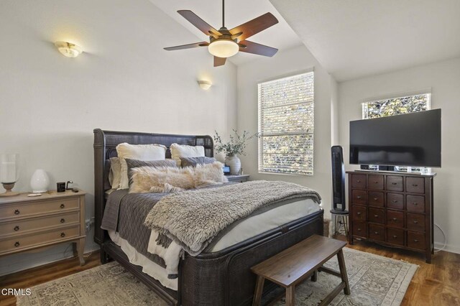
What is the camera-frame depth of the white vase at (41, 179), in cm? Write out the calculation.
Edge pixels: (40, 168), (40, 193)
True span across the view ≈ 26.3 cm
Apparent span = 193 - 168 = 25 px
Focal length ≈ 240 px
Distance from the camera = focal length * true span / apparent span = 240 * 26.3 / 25 = 252.5 cm
